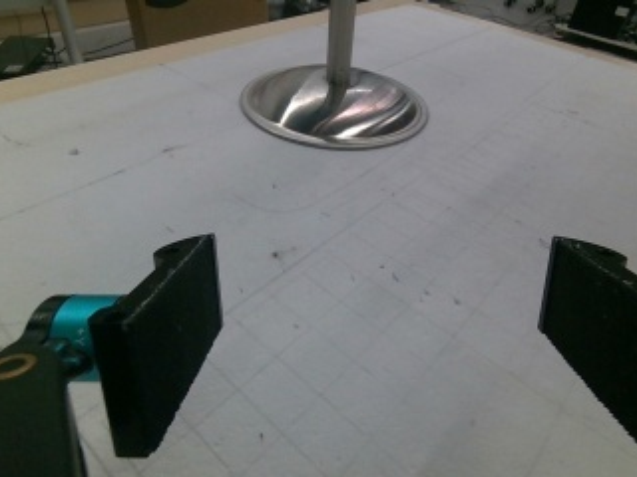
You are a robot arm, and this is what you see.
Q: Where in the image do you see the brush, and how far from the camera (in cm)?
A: I can't find the brush in this picture.
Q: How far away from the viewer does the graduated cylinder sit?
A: This image doesn't seem to have a graduated cylinder in it.
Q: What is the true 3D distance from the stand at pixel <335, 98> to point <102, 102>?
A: It comes to 17.5 cm.
